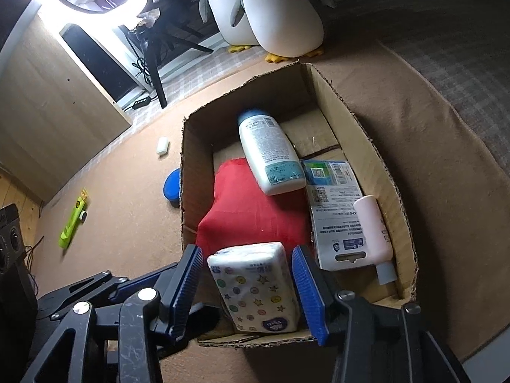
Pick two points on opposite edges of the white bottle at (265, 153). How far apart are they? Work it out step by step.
True size ≈ 4.7 cm
Edges: (247, 162), (290, 142)
Size in the image = √((290 - 247)² + (162 - 142)²) = 47 px
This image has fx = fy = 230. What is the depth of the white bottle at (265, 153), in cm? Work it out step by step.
Distance from the camera = focal length · true size / size in the image = 230 · 4.7 / 47 = 23.0 cm
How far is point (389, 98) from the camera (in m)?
0.24
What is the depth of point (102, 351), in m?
0.06
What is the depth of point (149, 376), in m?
0.04
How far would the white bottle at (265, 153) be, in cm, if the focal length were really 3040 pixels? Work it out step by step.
Distance from the camera = focal length · true size / size in the image = 3040 · 4.7 / 47 = 304.0 cm
